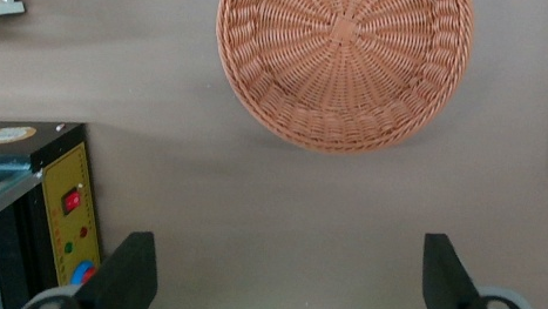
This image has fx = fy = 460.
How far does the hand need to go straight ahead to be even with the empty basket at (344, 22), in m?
Around 0.414 meters forward.
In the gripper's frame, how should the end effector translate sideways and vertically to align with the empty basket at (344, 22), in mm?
Move the gripper 36 millimeters to the right and 72 millimeters up.
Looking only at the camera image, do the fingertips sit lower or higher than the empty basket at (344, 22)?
The fingertips are lower in the camera image.
